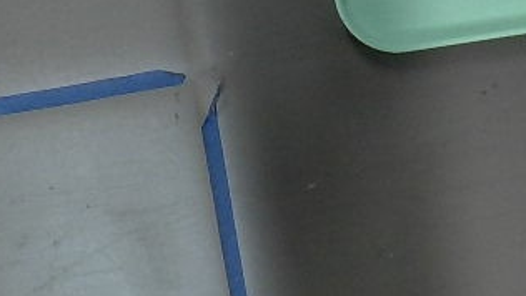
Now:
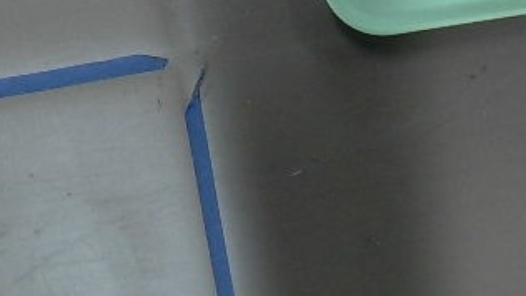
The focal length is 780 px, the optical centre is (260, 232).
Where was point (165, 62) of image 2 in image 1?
[183, 77]
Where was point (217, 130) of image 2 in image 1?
[233, 144]
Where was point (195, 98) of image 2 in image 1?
[212, 113]
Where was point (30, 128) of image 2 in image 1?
[51, 142]
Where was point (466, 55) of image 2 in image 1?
[478, 72]
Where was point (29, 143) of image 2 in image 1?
[49, 156]
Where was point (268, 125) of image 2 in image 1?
[283, 140]
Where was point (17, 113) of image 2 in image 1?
[38, 127]
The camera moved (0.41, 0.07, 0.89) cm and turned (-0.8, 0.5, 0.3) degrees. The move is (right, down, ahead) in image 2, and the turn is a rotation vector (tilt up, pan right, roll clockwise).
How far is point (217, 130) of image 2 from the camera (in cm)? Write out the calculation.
Same point in image 1: (233, 144)
Lens distortion: small
With the camera's turn undone = (233, 144) rotated by (0.8, -0.5, -0.3) degrees = (226, 133)
Shift in x = 226 - 217 = 9 px, too small to triangulate
Depth by eye ≈ 43.2 cm
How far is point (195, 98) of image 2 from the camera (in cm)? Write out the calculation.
Same point in image 1: (212, 113)
Lens distortion: small
With the camera's turn undone = (212, 113) rotated by (0.8, -0.5, -0.3) degrees = (204, 102)
Shift in x = 204 - 195 = 9 px, too small to triangulate
Depth by eye ≈ 42.7 cm
